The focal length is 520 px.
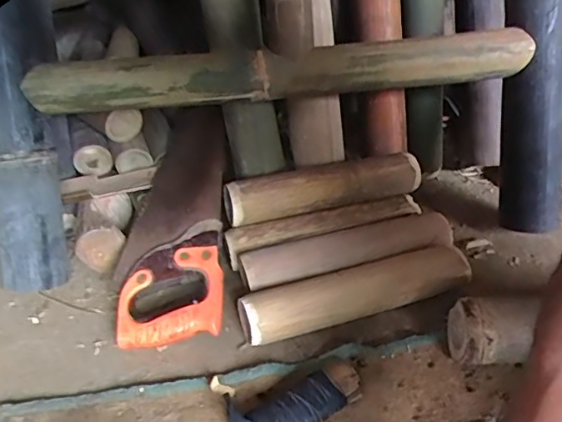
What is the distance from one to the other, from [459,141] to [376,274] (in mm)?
364

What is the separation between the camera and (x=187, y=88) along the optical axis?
0.590 meters

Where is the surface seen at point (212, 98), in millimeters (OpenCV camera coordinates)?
(-81, -133, 613)

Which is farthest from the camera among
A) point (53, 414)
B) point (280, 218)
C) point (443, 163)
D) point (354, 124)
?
point (354, 124)

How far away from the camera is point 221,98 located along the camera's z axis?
61.4 cm

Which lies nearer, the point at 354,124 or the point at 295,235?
the point at 295,235

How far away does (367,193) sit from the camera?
2.226 feet

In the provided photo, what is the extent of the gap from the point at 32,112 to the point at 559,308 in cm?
54.5

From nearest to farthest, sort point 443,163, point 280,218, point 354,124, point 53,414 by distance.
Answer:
point 53,414 → point 280,218 → point 443,163 → point 354,124

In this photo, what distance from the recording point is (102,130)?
2.396ft

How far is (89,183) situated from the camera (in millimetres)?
694

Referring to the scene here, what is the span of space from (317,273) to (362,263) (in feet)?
0.181

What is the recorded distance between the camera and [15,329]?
0.599 metres

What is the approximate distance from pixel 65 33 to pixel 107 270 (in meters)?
0.670

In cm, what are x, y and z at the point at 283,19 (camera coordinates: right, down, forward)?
(0.3, -22.1, 59.8)

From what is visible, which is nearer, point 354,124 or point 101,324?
point 101,324

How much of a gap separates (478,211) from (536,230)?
4.32 inches

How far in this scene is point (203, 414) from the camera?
49.4 centimetres

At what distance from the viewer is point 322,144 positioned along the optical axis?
70.4 cm

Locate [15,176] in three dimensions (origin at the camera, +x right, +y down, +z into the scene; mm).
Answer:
(-296, -39, 577)

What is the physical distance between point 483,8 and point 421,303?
495mm

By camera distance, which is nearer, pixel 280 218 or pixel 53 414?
pixel 53 414

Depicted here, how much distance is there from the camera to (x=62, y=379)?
21.08 inches
